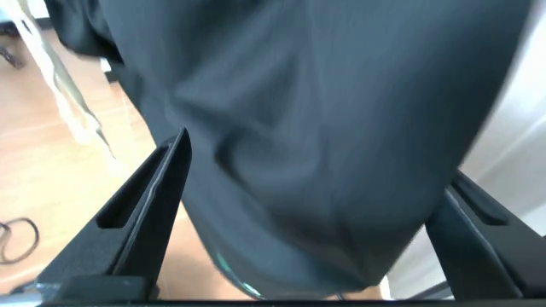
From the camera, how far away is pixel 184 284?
1.103 m

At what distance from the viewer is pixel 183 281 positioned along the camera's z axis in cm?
110.8

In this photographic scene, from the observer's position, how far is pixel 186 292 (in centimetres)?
108.6

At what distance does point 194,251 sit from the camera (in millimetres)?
1189

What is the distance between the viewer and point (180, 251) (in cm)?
118.2

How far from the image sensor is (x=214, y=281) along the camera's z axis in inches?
44.14
